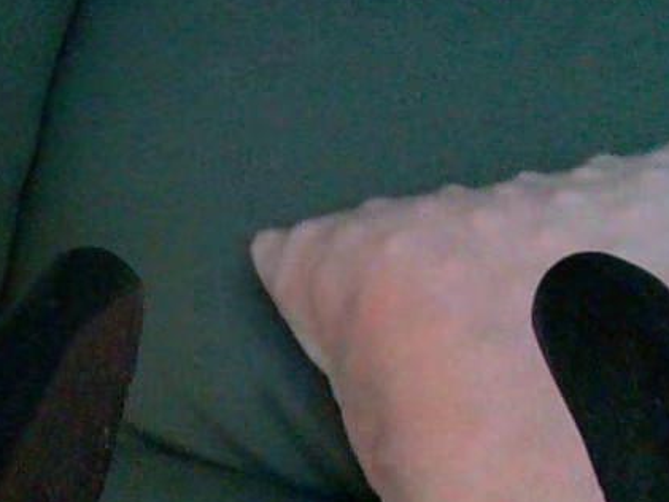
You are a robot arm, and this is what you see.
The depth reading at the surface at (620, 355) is 8.2 centimetres.
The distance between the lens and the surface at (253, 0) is 30.7 centimetres.
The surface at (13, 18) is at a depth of 23.1 centimetres.
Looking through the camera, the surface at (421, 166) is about 26.8 centimetres away.
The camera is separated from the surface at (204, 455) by 20.9 centimetres.
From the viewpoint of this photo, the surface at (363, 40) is 30.2 centimetres away.
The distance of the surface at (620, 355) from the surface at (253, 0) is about 27.3 centimetres.
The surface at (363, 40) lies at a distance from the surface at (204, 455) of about 19.9 centimetres.
